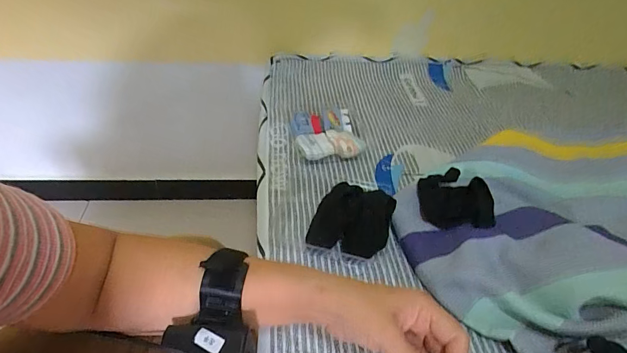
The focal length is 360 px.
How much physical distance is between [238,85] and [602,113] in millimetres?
820

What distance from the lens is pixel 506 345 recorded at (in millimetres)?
372

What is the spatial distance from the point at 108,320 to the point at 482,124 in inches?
26.97

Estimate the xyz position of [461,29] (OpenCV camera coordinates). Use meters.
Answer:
(0.365, -0.364, 0.881)

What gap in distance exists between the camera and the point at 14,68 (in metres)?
0.82

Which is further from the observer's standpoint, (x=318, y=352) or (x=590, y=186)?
(x=590, y=186)

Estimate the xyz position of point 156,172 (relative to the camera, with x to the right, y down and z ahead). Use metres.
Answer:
(-0.442, -0.012, 1.009)

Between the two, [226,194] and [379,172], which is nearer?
[379,172]

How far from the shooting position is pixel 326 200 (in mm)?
476

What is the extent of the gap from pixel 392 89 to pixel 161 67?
1.693ft

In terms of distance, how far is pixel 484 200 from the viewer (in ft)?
1.53

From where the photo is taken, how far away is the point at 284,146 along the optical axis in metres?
0.58

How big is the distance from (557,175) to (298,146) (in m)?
0.41

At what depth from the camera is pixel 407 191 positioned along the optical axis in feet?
1.65

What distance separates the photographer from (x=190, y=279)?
302 millimetres

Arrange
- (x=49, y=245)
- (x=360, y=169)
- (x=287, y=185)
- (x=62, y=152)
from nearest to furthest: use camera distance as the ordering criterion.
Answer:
1. (x=49, y=245)
2. (x=287, y=185)
3. (x=360, y=169)
4. (x=62, y=152)

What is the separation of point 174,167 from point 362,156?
64.0cm

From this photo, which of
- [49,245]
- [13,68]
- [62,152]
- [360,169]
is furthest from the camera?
[62,152]

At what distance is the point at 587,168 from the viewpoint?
1.931 ft

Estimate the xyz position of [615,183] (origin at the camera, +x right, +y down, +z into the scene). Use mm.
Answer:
(464, 11, 549)

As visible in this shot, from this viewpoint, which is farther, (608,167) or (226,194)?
(226,194)

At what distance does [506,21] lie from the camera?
0.88m

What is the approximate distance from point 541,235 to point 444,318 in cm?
26.1
